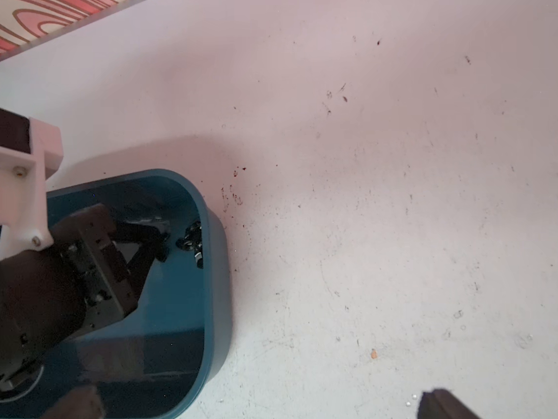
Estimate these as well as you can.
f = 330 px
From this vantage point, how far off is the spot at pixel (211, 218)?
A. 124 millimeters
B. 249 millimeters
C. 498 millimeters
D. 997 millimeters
B

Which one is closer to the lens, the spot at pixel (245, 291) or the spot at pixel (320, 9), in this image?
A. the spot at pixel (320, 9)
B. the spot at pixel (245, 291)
B

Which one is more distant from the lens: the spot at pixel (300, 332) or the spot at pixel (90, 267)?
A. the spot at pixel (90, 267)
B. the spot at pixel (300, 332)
B

